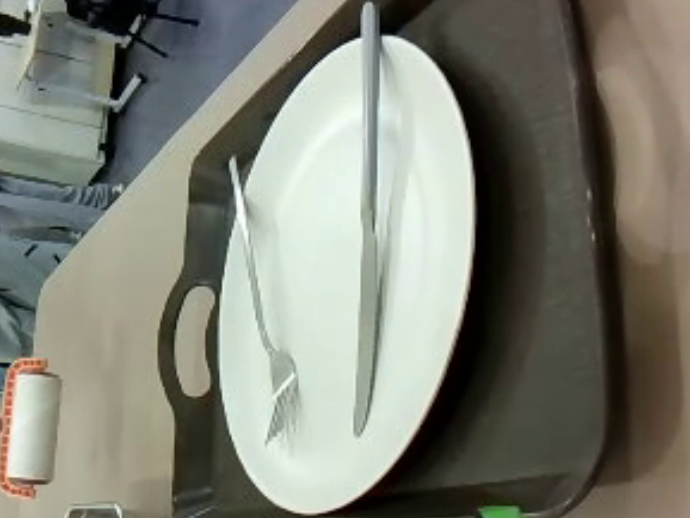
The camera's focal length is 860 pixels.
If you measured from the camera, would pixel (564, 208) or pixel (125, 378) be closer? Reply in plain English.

Pixel (564, 208) sits closer.

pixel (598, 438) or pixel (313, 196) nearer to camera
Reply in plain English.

It looks like pixel (598, 438) is nearer.

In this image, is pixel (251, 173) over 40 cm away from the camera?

Yes.

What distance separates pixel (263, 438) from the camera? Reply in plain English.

49 cm from the camera.

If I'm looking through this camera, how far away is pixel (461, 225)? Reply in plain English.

I'd say 37 cm.

